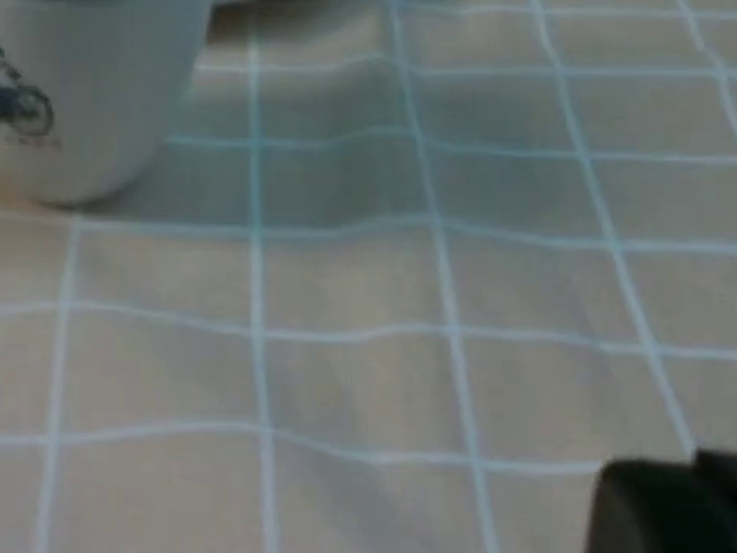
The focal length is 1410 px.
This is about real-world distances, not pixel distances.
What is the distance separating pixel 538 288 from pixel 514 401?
0.04 metres

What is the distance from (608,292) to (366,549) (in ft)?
0.36

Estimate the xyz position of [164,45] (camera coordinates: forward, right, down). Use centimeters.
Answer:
(33.3, -4.8, -5.5)

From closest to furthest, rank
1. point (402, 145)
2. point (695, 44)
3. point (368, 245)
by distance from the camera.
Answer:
point (368, 245), point (402, 145), point (695, 44)

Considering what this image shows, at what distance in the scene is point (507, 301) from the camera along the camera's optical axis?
36.5 cm

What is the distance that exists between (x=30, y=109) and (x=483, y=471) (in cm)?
13.6

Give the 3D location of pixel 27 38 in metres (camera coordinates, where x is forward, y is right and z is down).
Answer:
(0.317, -0.078, -0.055)

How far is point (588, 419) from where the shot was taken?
1.102ft

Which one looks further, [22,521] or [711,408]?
[711,408]

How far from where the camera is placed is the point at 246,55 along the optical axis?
438 mm

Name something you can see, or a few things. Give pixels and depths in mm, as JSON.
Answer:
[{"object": "bicycle cup", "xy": [66, 33], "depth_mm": 317}]

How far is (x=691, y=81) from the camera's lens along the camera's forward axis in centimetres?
45.3

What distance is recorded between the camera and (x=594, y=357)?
35.2 centimetres

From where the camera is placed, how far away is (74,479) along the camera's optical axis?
0.990 ft

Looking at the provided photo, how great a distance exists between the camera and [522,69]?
448mm

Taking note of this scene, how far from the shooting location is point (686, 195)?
0.41 m

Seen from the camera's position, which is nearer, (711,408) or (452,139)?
(711,408)

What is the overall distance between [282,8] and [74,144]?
5.36 inches
